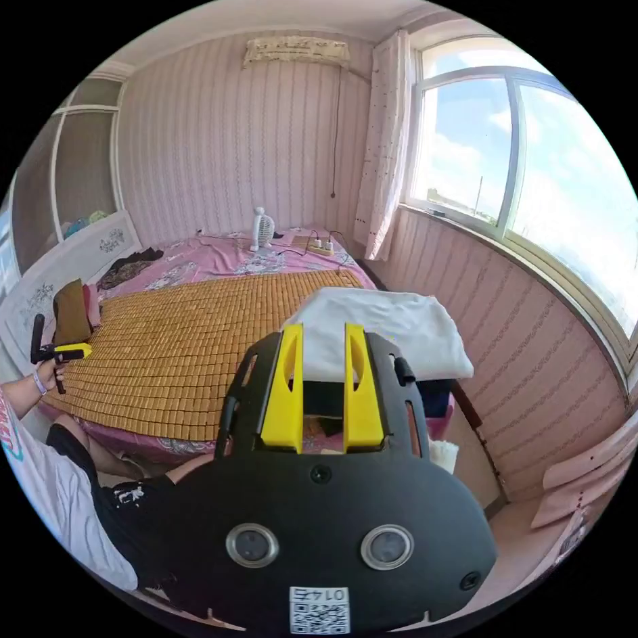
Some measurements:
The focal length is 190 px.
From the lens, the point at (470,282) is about 38 in away.
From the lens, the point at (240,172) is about 55 in away.
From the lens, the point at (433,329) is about 13 in away.
